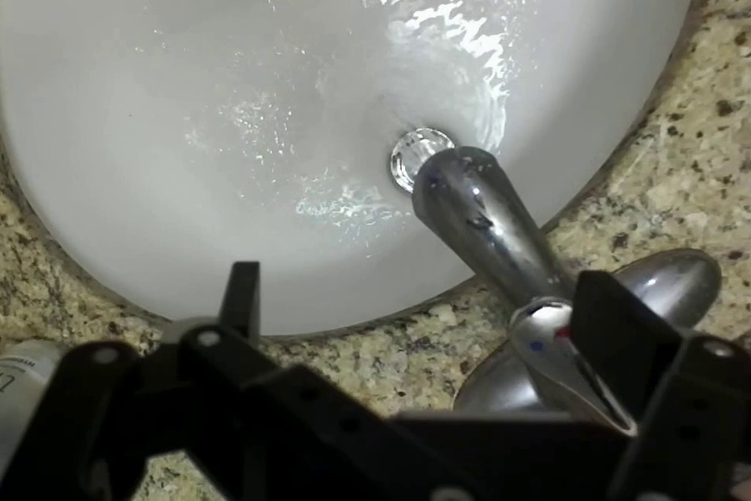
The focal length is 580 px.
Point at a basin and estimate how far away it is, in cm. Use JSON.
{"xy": [109, 130], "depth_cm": 37.4}
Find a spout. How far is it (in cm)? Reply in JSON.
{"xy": [481, 208], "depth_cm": 24.1}
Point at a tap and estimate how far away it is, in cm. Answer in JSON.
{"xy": [520, 273], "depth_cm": 24.3}
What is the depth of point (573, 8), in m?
0.326
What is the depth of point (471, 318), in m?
0.325
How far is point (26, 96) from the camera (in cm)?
35.0
